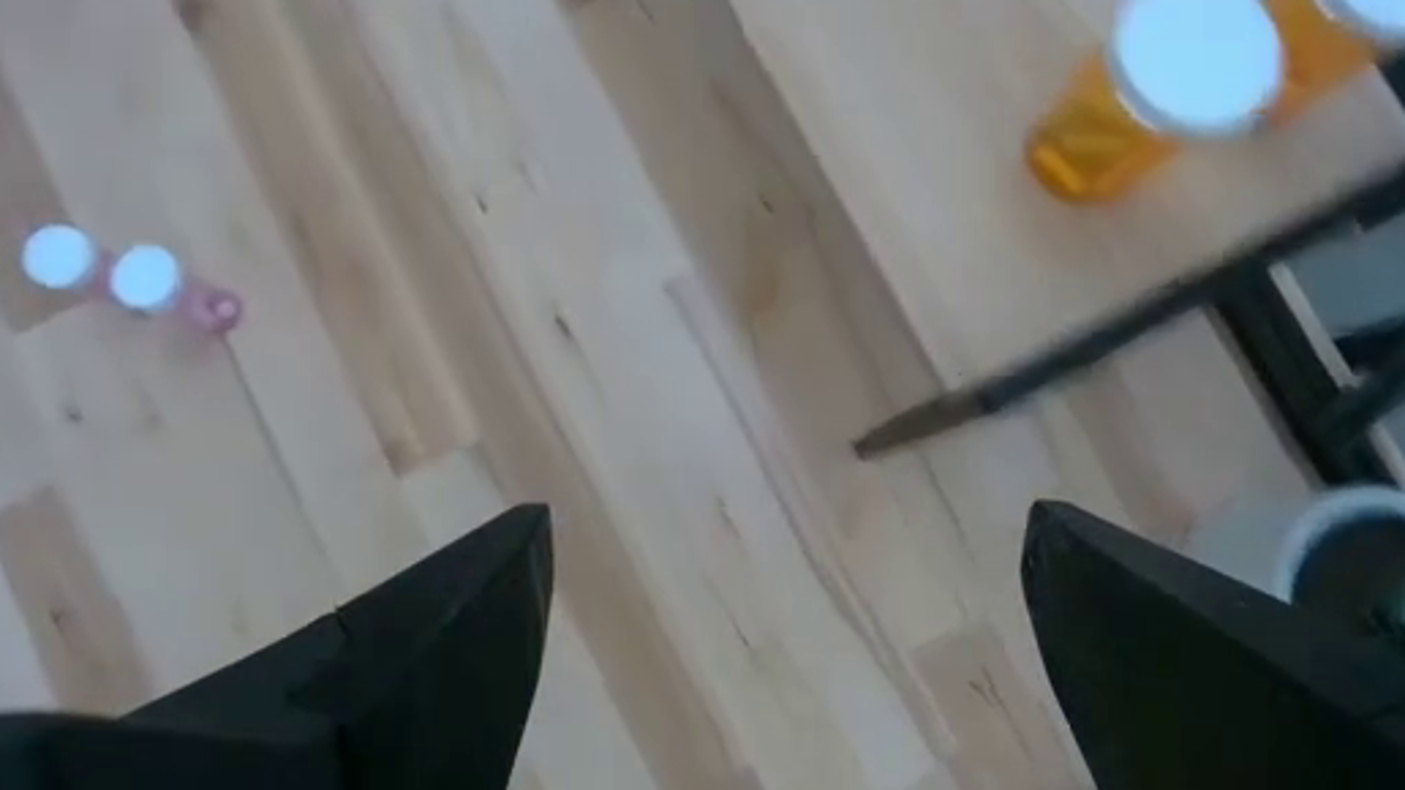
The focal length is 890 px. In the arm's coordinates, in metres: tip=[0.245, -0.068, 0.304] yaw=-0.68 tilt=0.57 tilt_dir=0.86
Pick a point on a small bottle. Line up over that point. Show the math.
Small bottle: at (1180, 83)
Going straight down, the gripper lands at: (717, 567)
Error right in the picture ≈ 0.115 m
Error up in the picture ≈ 0.122 m
Picture right, in the arm's axes = (cos(yaw), sin(yaw)) = (cos(-0.68), sin(-0.68)) = (0.778, -0.629)
Picture up, in the arm's axes = (-sin(yaw), cos(yaw)) = (0.629, 0.778)
Move = error right × picture right + error up × picture up = 0.115 × (0.778, -0.629) + 0.122 × (0.629, 0.778) = (0.166, 0.023) m
Target = tip + move = (0.245, -0.068) + (0.166, 0.023) = (0.411, -0.045) m
Distance to move = √(0.166² + 0.023²) = 0.168 m
Lined up before moving (within 0.02 m)? 0.168 ≥ 0.02, so no
